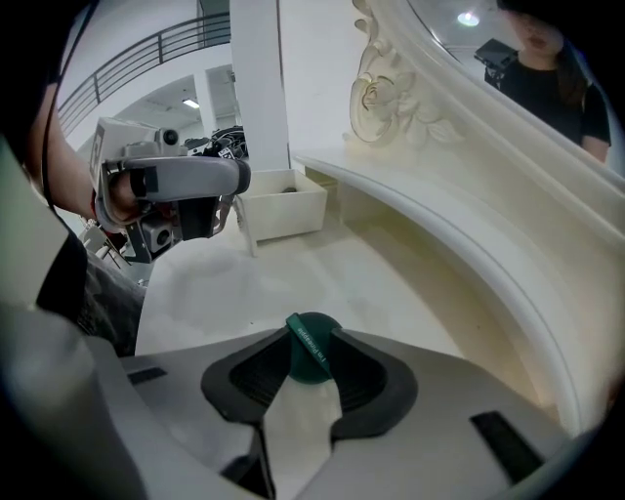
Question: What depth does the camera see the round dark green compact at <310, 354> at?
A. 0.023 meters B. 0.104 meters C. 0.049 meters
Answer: B

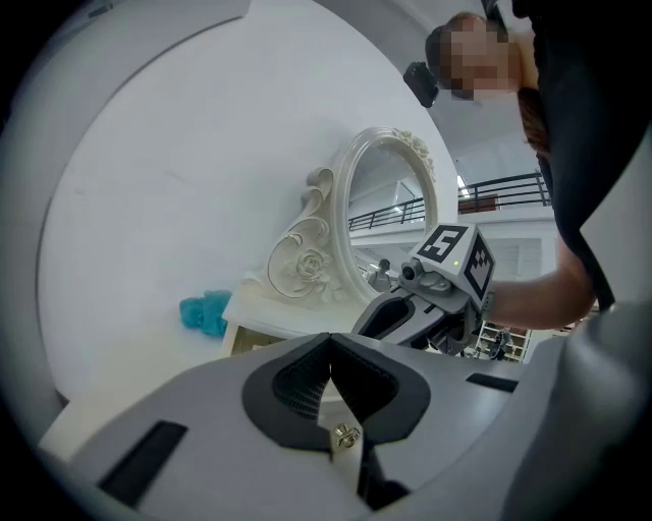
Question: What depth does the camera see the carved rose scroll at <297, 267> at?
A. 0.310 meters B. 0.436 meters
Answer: A

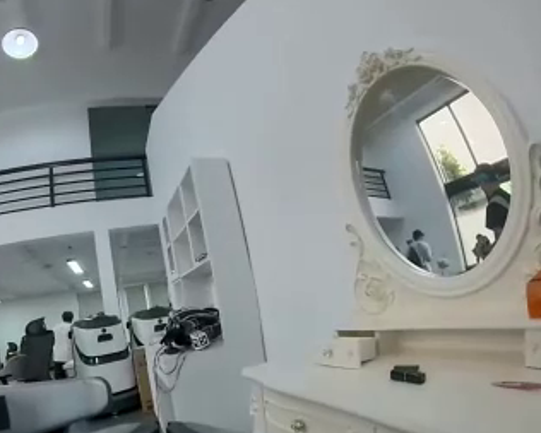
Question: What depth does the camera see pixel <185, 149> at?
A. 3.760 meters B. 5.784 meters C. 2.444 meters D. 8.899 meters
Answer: C

